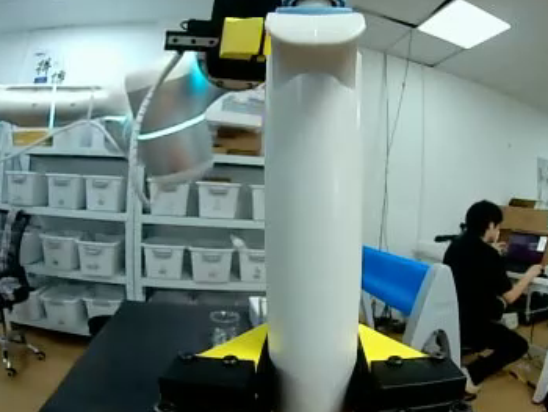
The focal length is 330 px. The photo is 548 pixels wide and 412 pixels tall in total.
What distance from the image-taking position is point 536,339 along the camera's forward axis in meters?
2.05

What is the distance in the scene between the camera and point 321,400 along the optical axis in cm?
8.5

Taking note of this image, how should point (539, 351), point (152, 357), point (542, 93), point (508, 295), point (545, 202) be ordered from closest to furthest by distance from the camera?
point (152, 357) → point (508, 295) → point (539, 351) → point (542, 93) → point (545, 202)

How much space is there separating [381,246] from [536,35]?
2.41m

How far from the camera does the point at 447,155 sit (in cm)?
302.1

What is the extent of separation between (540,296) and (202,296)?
10.440ft

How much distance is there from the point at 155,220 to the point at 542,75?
12.897 feet

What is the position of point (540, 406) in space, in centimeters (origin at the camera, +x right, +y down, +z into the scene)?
(146.3, 116.0, 114.1)

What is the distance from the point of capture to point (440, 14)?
1999 millimetres

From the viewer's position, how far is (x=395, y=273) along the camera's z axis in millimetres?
426

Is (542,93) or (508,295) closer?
(508,295)

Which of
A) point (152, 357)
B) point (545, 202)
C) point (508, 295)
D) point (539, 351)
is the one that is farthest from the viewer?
point (545, 202)

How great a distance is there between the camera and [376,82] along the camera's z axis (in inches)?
112.94

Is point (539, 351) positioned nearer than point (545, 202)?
Yes

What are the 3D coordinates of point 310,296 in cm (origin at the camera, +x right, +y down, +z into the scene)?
(0.9, 2.3, 8.2)

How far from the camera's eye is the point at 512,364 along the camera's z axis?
1713 mm

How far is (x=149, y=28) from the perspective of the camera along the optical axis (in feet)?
8.23

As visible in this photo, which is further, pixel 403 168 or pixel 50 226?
pixel 403 168

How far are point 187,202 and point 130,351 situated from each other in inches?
62.43

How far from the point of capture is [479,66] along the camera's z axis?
2.71 meters

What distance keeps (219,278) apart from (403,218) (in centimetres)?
179.8

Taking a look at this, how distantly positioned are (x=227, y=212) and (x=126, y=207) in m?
0.71

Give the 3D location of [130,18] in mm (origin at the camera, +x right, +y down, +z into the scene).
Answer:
(-1325, -1645, 2400)
